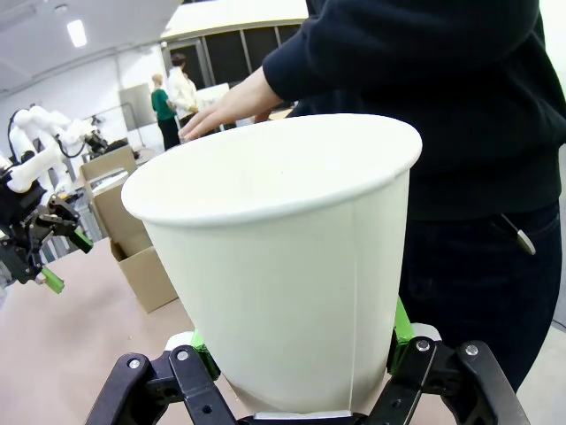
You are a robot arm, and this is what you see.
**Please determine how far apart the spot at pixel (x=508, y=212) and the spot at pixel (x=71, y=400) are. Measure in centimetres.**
~52.7 centimetres

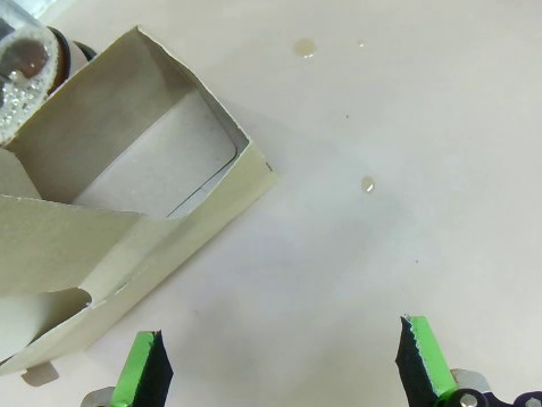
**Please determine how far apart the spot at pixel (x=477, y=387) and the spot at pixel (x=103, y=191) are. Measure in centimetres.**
~24.5 centimetres

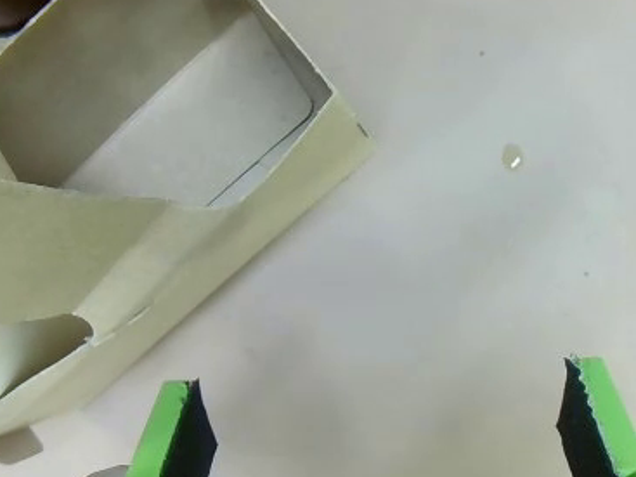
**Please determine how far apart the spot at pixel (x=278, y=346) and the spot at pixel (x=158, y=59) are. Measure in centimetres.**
~12.4 centimetres

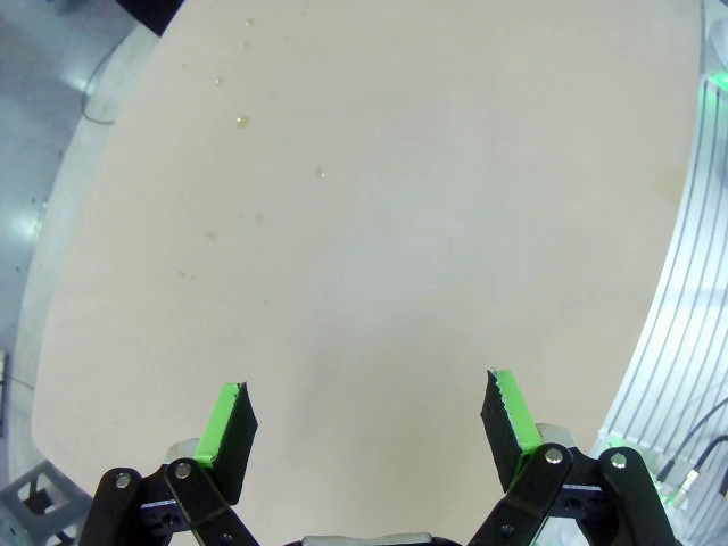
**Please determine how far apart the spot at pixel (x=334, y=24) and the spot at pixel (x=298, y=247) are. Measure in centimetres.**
~23.7 centimetres

